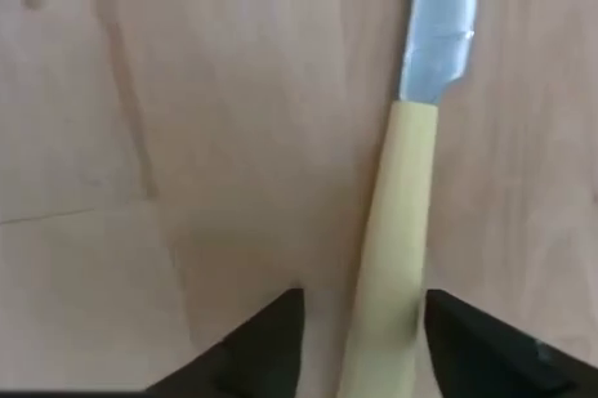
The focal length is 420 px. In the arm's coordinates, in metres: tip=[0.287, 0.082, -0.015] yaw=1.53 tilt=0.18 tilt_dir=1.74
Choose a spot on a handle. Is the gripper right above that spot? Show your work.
Handle: pixel (378, 365)
Where the gripper would land: (362, 305)
Error right in the image ≈ 0.001 m
Error up in the image ≈ -0.010 m
Image right, in the arm's axes = (cos(yaw), sin(yaw)) = (cos(1.53), sin(1.53)) = (0.041, 0.999)
Image up, in the arm's axes = (-sin(yaw), cos(yaw)) = (-0.999, 0.041)
Move = error right × image right + error up × image up = 0.001 × (0.041, 0.999) + (-0.010) × (-0.999, 0.041) = (0.010, 0.001) m
New position = tip + move = (0.287, 0.082) + (0.010, 0.001) = (0.297, 0.083) m
Distance to move = √(0.010² + 0.001²) = 0.010 m
Lined up (within 0.02 m)? 0.010 < 0.02, so yes
